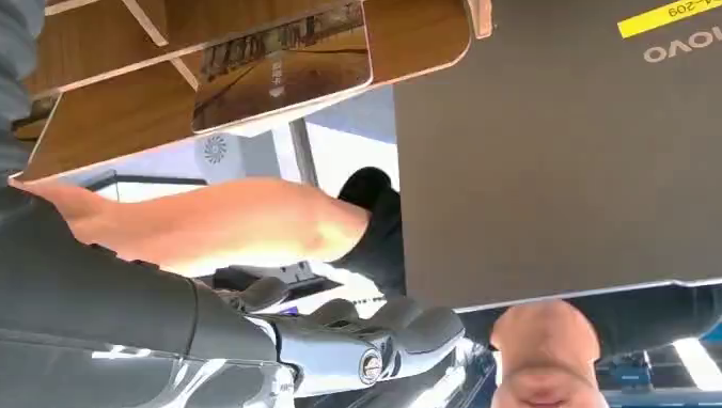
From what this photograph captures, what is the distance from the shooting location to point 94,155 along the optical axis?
187 mm

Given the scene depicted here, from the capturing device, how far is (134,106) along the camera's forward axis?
0.188 m

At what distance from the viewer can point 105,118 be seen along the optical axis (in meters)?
0.188

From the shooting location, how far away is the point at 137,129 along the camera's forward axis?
0.186 m

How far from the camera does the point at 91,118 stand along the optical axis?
0.189 meters

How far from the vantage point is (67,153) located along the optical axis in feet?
0.617

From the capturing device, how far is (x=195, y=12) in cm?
15.9
